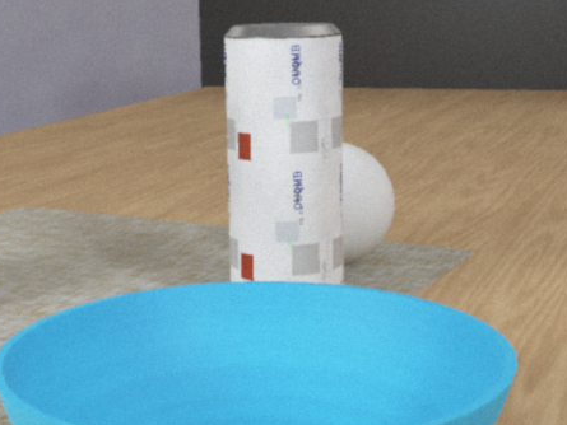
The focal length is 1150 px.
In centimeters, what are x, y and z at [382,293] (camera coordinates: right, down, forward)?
(3.4, 2.8, 39.9)

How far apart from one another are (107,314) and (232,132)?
0.487 feet

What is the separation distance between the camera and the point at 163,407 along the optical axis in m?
0.389

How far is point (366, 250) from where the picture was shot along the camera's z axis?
614mm

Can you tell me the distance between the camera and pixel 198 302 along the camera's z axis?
0.410 m

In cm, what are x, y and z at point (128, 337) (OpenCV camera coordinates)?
(-5.4, 4.4, 39.6)

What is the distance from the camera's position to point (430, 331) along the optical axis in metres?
0.384

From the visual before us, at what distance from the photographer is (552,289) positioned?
0.587 metres

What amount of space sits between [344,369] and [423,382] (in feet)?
0.106

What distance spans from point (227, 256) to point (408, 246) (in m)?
0.106

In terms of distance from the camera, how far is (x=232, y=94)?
1.684 feet

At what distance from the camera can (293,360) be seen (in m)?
0.406

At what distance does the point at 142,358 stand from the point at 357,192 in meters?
0.226

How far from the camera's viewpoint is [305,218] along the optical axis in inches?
20.18

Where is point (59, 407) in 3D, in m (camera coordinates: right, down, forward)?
(-0.071, 0.062, 0.358)

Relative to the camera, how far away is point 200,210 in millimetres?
796
